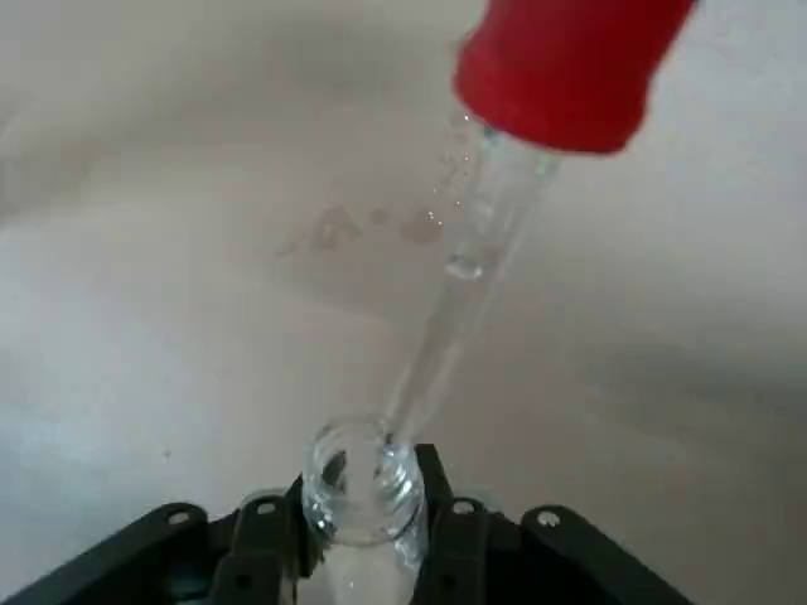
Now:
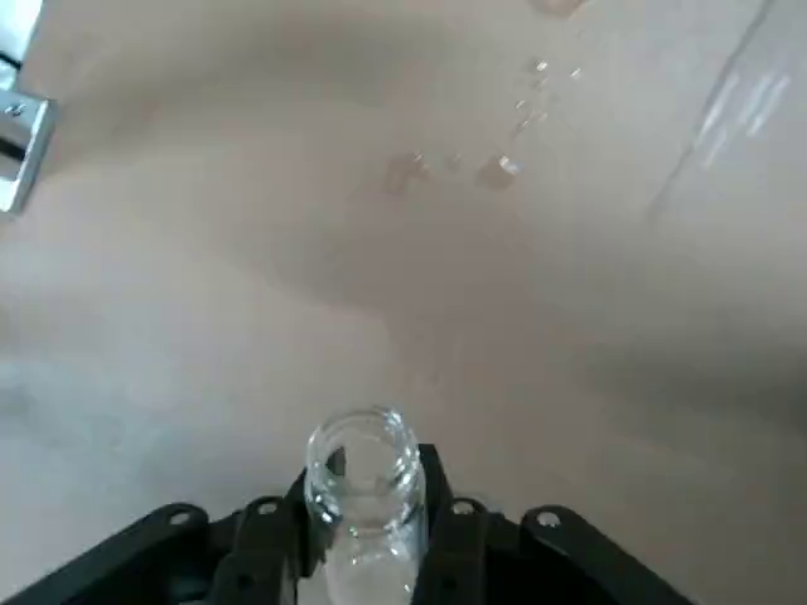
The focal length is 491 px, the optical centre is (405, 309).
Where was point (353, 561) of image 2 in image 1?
moved
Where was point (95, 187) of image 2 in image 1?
[33, 244]
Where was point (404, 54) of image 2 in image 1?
[331, 108]
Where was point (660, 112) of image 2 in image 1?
[579, 162]
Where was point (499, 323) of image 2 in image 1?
[428, 374]
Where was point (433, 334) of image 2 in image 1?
[363, 387]
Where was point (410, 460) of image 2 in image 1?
moved
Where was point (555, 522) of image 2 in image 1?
on the gripper
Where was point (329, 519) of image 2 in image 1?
moved
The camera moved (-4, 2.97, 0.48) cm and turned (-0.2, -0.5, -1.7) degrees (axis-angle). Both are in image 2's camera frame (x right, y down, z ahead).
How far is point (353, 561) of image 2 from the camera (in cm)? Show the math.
Same point in image 1: it moved, so can't triangulate
Depth by eye ≈ 13.3 cm
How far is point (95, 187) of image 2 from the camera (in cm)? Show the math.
Same point in image 1: (33, 244)
Lens distortion: small
Without the rotation = (33, 244) rotated by (0.2, 0.5, 1.7) degrees = (42, 232)
Shift in x = 42 - 95 = -53 px
Pixels from centre = 42 - 405 = -363 px
Depth = (focal length × move right - pixels from centre × move ahead) / shift = (491 × (-4) - (-363) × 0.48) / (-53) = (-1964 - (-174.24)) / (-53) = -1789.76 / (-53) = 33.8 cm
